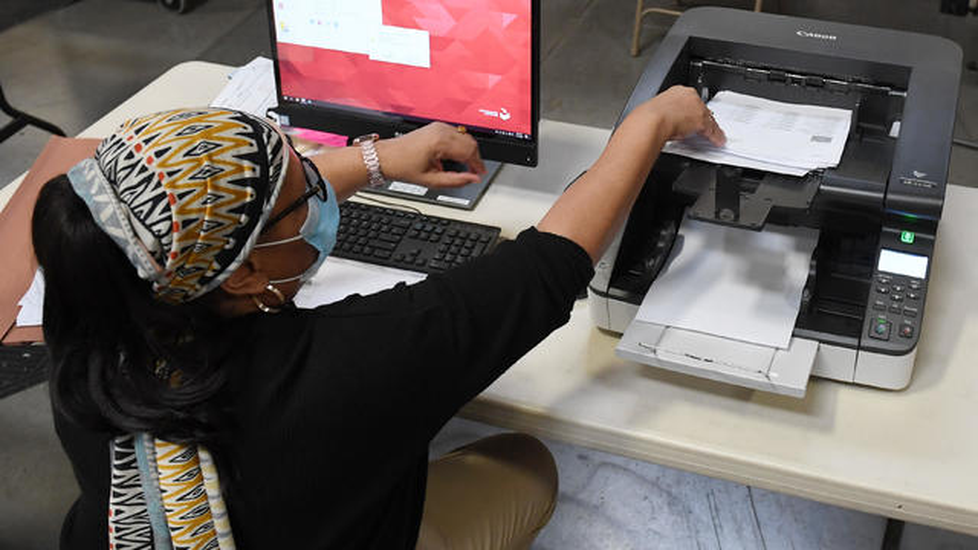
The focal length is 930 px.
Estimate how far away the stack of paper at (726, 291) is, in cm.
126.3
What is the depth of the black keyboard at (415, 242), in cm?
145.9
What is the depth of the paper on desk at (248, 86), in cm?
182.5
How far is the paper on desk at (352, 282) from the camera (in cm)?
140.6
